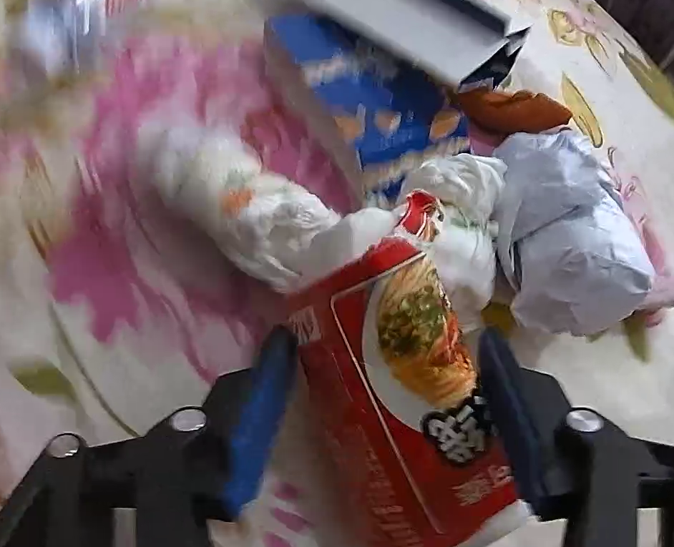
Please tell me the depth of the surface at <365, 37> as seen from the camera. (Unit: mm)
186
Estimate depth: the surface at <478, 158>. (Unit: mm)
142
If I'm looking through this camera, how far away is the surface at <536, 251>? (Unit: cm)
12.9
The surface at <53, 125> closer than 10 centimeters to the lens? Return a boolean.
false
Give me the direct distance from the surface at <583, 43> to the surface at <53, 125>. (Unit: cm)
32.8
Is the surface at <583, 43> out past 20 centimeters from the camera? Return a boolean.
true
